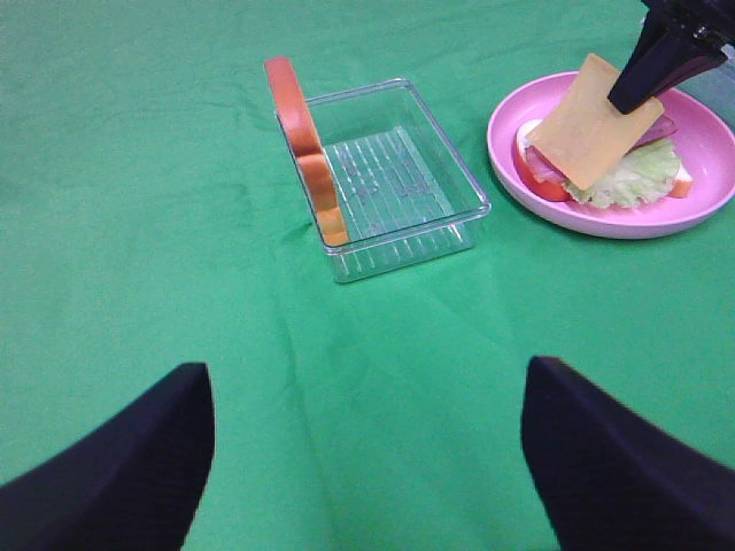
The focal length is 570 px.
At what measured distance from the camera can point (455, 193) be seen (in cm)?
48.7

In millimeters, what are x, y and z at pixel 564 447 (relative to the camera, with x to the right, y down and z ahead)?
(35, 35, 100)

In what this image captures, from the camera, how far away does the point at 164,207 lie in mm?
514

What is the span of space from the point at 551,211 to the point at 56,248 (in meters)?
0.415

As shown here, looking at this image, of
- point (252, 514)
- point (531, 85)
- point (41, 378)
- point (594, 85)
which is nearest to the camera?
point (252, 514)

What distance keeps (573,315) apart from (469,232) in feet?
0.329

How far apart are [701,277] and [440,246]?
198mm

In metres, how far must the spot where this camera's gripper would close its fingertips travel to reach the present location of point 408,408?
0.269

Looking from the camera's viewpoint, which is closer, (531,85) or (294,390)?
(294,390)

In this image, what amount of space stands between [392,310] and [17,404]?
0.268m

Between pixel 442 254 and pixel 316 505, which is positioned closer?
pixel 316 505

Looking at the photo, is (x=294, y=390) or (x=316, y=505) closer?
(x=316, y=505)

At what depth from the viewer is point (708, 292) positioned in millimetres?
427

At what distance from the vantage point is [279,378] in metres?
0.396

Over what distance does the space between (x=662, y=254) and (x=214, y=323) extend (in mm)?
353

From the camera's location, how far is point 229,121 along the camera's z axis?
0.594 meters

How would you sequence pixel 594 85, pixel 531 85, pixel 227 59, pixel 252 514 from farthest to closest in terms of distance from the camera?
pixel 227 59, pixel 531 85, pixel 594 85, pixel 252 514

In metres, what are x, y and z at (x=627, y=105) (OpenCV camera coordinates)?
(0.191, -0.106, 0.416)

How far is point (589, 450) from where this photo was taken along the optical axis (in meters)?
0.091

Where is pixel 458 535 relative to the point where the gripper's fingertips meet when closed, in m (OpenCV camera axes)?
(0.053, 0.131, 0.206)

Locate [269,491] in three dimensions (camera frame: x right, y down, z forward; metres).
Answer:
(-0.058, 0.147, 0.347)

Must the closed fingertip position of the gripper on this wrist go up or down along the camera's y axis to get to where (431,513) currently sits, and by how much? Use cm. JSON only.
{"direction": "down", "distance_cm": 12.3}

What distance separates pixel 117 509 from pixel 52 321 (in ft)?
1.361

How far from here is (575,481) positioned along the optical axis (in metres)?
0.096

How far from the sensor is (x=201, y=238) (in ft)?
1.599

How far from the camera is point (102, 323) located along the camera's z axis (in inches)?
17.10

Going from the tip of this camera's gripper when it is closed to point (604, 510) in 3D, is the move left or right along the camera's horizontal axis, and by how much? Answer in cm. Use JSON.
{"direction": "right", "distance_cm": 3.6}
